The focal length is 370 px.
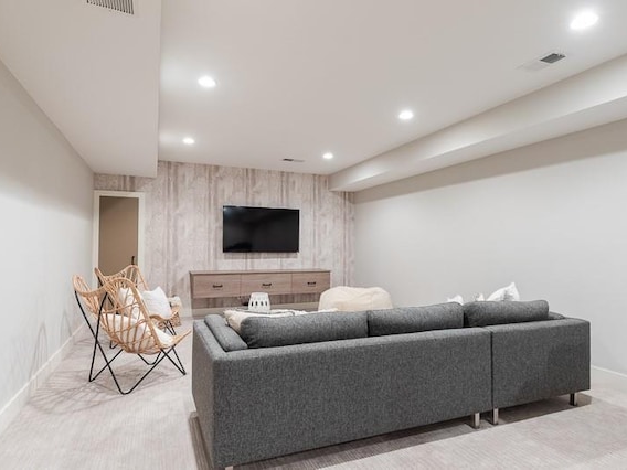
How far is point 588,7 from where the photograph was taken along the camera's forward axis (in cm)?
215

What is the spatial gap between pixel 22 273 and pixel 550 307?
4.63 metres

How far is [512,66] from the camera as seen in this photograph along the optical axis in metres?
2.85

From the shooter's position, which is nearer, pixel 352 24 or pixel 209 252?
pixel 352 24

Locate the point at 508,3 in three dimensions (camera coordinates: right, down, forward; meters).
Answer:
(1.10, -1.30, 2.12)

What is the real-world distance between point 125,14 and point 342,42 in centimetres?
137

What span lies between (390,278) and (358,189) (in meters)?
1.82

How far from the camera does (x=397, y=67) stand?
2.87 metres

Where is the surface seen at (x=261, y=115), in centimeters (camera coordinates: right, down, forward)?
(-55, -125, 386)

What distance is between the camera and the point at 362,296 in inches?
195

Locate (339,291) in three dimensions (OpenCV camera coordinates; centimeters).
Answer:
(36, 79, 515)

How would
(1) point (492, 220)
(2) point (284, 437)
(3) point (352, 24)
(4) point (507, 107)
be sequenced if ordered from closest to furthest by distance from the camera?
1. (2) point (284, 437)
2. (3) point (352, 24)
3. (4) point (507, 107)
4. (1) point (492, 220)

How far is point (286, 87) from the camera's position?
3197 millimetres

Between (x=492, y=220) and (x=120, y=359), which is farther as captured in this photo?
(x=492, y=220)

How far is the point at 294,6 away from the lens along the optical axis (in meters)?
2.11

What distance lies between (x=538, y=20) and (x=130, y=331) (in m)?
3.60

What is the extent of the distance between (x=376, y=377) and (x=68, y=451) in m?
1.83

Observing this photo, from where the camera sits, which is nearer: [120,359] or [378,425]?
[378,425]

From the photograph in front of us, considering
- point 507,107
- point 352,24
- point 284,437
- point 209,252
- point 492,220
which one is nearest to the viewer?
point 284,437

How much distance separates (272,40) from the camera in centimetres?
246

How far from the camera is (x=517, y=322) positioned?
8.89ft

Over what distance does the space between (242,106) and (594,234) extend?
11.4 feet

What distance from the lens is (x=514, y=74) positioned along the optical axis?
9.78ft
